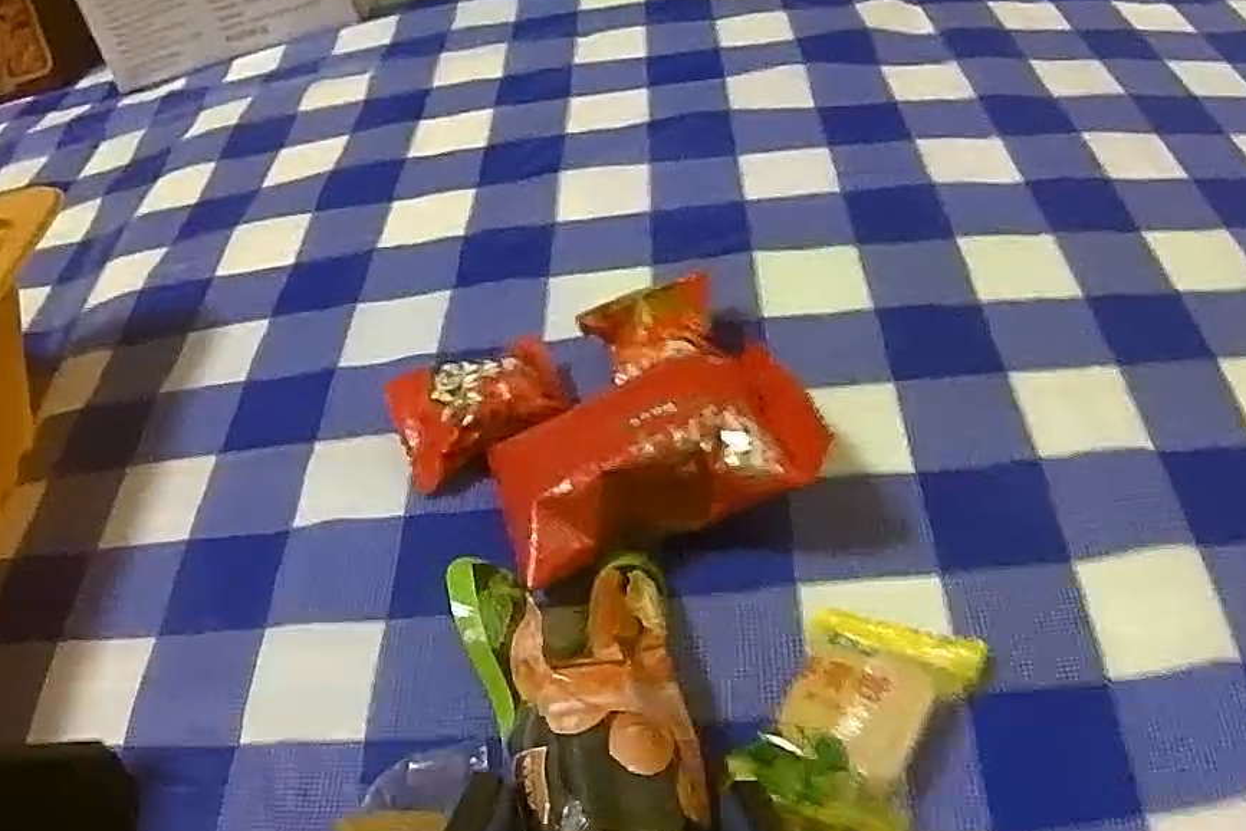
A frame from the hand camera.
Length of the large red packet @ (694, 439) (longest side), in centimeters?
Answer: 6.2 centimeters
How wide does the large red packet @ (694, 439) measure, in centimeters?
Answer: 3.2 centimeters
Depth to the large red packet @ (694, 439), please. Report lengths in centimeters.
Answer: 19.6 centimeters
